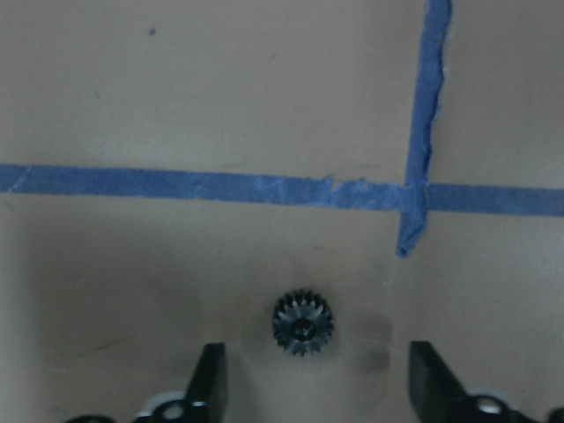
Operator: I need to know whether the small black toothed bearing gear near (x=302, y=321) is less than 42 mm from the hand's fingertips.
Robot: yes
